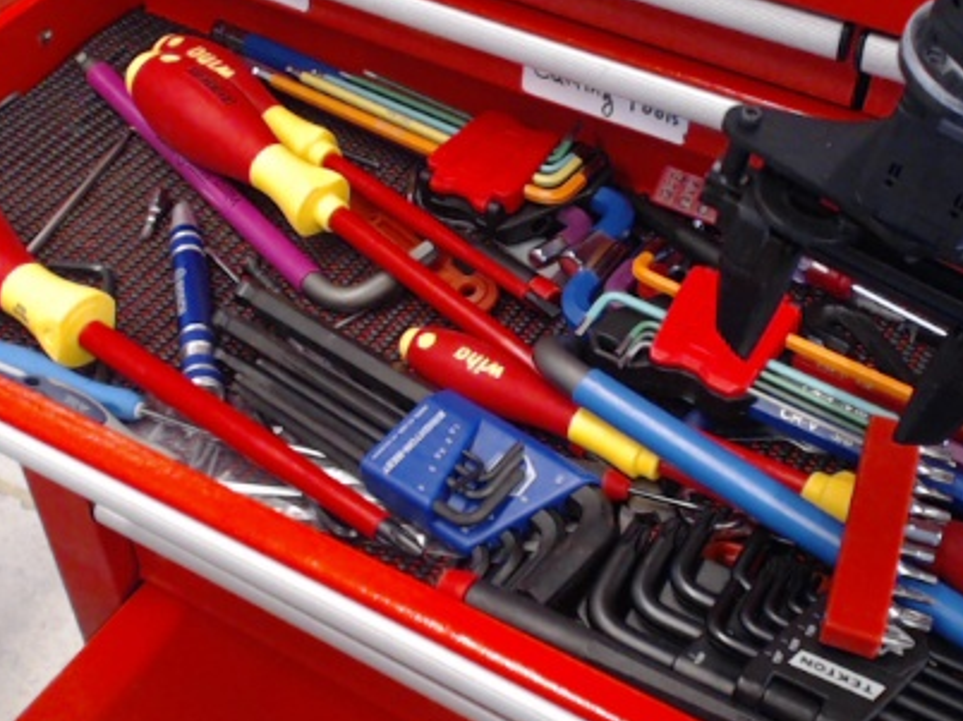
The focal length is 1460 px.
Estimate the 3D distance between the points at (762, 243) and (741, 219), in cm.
0.8
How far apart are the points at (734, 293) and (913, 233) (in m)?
0.053
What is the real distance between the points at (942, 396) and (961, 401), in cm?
0.5
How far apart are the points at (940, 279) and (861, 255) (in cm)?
2.0
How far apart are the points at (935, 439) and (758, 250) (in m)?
0.069
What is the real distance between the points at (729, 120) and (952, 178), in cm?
5.7
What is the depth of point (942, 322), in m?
0.357
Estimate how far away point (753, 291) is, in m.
0.367
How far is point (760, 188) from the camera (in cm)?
35.5
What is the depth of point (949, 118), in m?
0.298
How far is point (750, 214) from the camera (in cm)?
35.3
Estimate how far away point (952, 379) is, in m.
0.355
